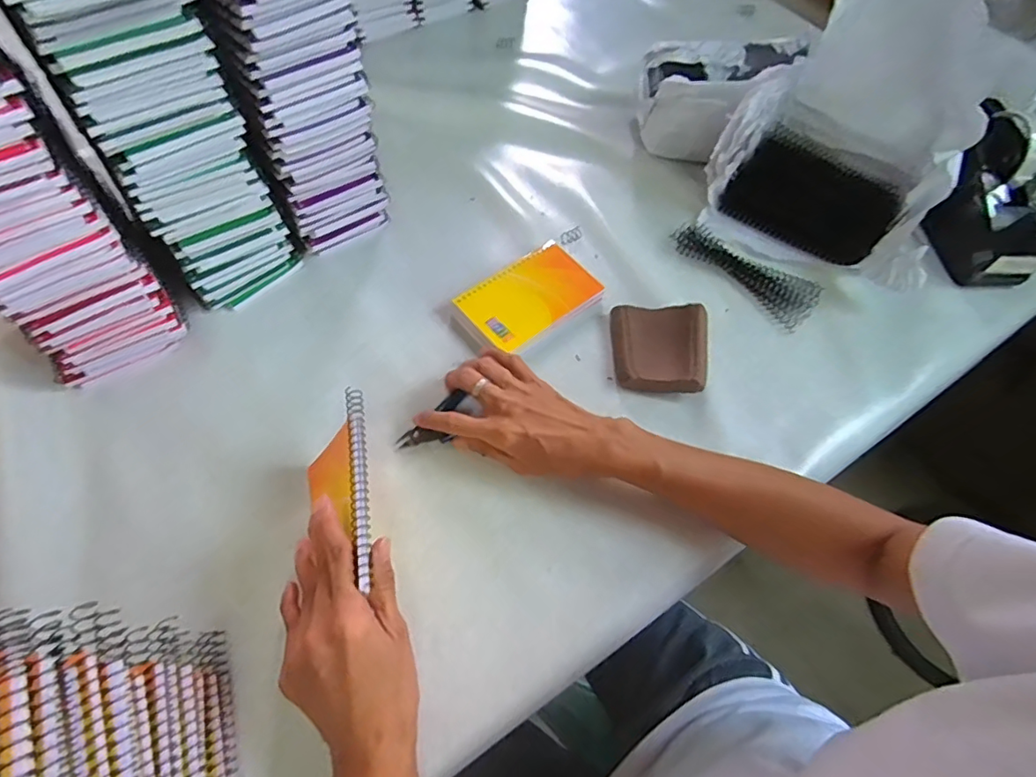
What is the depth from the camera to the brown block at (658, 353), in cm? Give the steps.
Opposite edges: (611, 348), (708, 348)
True size across the line of sight ≈ 9.0 cm
Size in the image = 708 - 611 = 97 px
Focal length ≈ 550 px
Depth = focal length × true size / size in the image = 550 × 9.0 / 97 = 51.0 cm
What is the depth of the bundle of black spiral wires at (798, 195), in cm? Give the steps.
Opposite edges: (742, 162), (888, 232)
True size across the line of sight ≈ 17.8 cm
Size in the image = √((888 - 742)² + (232 - 162)²) = 162 px
Depth = focal length × true size / size in the image = 550 × 17.8 / 162 = 60.4 cm
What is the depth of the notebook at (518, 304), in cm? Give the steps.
Opposite edges: (469, 334), (579, 262)
True size across the line of sight ≈ 12.7 cm
Size in the image = √((579 - 469)² + (334 - 262)²) = 131 px
Depth = focal length × true size / size in the image = 550 × 12.7 / 131 = 53.3 cm
